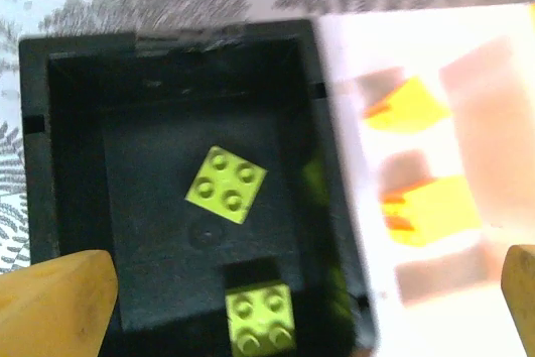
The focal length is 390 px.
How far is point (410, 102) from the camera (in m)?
0.23
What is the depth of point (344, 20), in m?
0.18
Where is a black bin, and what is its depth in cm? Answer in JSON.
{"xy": [126, 111], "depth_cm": 22.2}
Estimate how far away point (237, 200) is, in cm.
20.7
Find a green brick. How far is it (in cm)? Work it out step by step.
Location: (227, 183)
Edge pixels: (213, 212), (239, 157)
Size in pixels = √((239 - 213)² + (212 - 157)²) = 61 px
Real size ≈ 3.1 cm
Depth = focal length × real size / size in pixels = 390 × 3.1 / 61 = 19.8 cm
